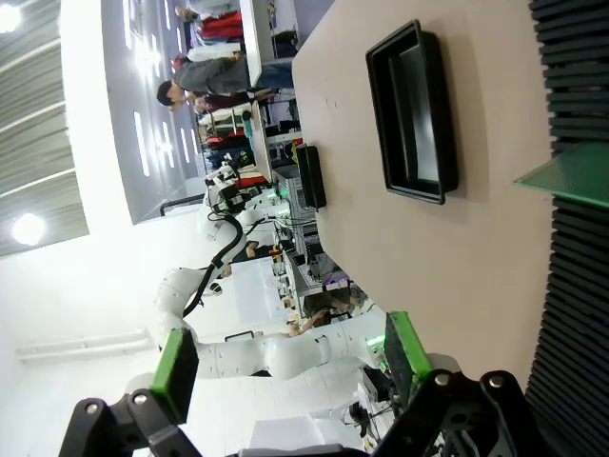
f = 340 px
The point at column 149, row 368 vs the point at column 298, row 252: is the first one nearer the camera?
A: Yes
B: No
B
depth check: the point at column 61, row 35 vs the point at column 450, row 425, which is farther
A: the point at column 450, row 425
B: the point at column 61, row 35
B
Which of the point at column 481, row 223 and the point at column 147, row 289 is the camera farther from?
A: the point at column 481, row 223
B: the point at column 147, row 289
B
